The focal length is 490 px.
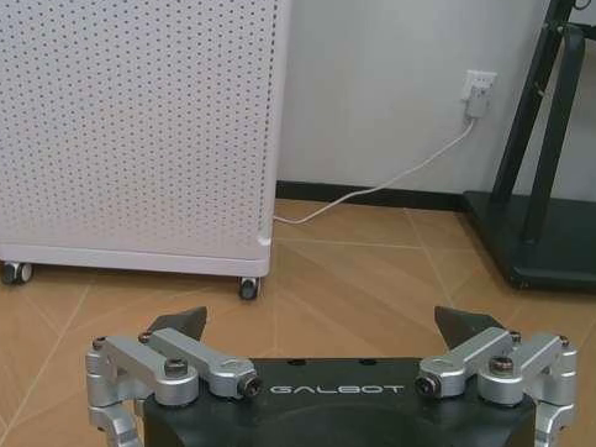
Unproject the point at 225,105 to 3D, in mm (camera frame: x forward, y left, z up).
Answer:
(854, 128, 209)

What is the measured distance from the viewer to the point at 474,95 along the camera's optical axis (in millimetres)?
1338

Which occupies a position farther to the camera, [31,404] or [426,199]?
[426,199]

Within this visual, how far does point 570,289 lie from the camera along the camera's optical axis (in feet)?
4.004

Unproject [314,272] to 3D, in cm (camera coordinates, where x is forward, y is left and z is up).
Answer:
(118.3, -3.9, -11.7)

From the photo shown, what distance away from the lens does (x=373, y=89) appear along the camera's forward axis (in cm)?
135.1

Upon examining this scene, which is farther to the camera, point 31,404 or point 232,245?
point 232,245

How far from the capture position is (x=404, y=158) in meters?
1.457

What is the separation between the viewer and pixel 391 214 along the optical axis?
1487 millimetres

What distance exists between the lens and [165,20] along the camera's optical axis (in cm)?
78.0

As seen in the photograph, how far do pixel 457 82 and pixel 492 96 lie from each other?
0.118 meters

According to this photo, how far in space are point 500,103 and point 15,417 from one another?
1.355 meters

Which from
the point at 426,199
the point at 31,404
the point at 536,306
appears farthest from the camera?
the point at 426,199

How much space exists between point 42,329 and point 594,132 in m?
1.535

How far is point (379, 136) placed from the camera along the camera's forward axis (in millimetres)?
1421

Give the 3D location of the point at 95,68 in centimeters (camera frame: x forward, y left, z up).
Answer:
(81.5, 34.4, 26.4)

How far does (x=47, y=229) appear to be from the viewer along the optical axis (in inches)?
38.08

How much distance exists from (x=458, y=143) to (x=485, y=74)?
0.211m

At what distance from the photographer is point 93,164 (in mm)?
903

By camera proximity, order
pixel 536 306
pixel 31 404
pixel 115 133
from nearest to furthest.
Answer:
pixel 31 404
pixel 115 133
pixel 536 306

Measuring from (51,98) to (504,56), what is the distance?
1.131 meters

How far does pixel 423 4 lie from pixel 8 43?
0.967 metres

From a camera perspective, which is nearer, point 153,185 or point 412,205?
point 153,185
